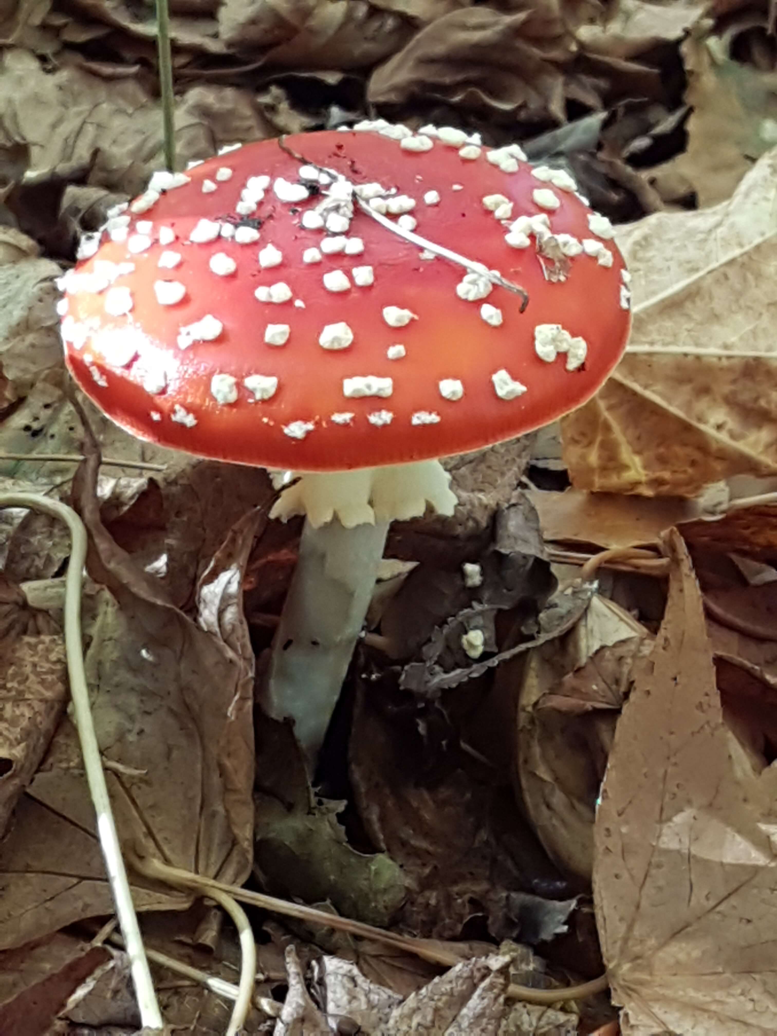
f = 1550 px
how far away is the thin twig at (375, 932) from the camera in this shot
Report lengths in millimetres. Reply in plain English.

Looks like 294 mm.

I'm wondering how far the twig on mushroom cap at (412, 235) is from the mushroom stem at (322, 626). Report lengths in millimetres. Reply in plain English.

Best guess: 98 mm.

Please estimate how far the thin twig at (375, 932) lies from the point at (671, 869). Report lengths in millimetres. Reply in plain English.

Roughly 60 mm.

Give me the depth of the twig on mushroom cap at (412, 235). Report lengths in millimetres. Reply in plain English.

Its depth is about 266 mm.

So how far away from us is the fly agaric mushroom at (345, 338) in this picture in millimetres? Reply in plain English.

Looks like 254 mm.

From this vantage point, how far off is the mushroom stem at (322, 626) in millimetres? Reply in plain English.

Maybe 331 mm.

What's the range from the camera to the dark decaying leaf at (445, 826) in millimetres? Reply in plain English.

It's roughly 330 mm from the lens.

